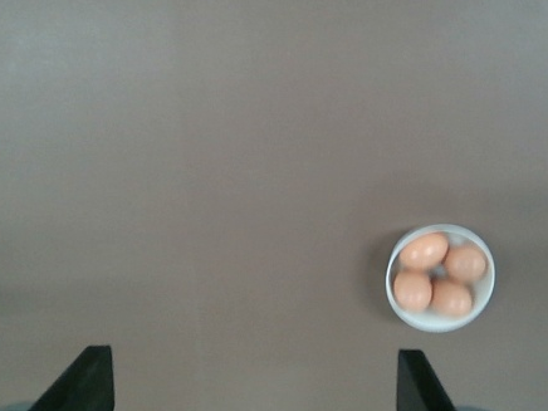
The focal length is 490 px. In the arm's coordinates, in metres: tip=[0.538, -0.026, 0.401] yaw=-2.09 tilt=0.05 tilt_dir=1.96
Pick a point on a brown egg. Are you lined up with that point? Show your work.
Brown egg: pixel (422, 254)
Where the gripper would land: (287, 180)
Gap right in the image ~ 0.147 m
Gap up in the image ~ -0.077 m
Image right, in the arm's axes = (cos(yaw), sin(yaw)) = (cos(-2.09), sin(-2.09)) = (-0.496, -0.868)
Image up, in the arm's axes = (-sin(yaw), cos(yaw)) = (0.868, -0.496)
Move = gap right * image right + gap up * image up = 0.147 * (-0.496, -0.868) + (-0.077) * (0.868, -0.496) = (-0.140, -0.089) m
Target = tip + move = (0.538, -0.026) + (-0.140, -0.089) = (0.398, -0.115) m
Distance to move = sqrt((-0.140)**2 + (-0.089)**2) = 0.166 m
Lined up (within 0.02 m)? 0.166 >= 0.02, so no
